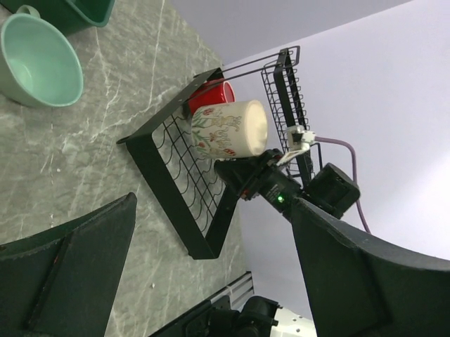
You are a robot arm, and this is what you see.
Looking at the image, how far left or right of the fingertips is the dark green compartment tray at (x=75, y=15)? 6.6 in left
From this vantage point, how far off is the dark green compartment tray? 12.3 in
The grey-green mug sits on which side of the fingers, left or right? left
